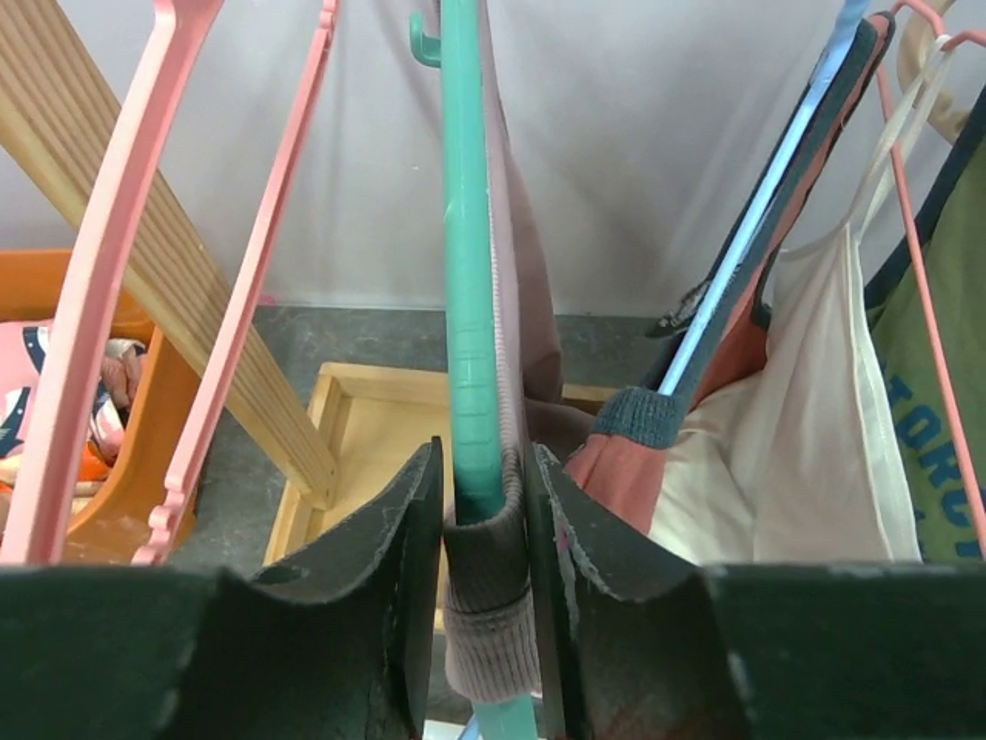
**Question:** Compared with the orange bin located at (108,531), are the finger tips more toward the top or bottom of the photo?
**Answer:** top

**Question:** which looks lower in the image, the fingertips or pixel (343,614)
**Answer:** pixel (343,614)

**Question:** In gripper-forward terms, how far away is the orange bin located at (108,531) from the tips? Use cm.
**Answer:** 12.4

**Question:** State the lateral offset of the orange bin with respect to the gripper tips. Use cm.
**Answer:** 28.9 left

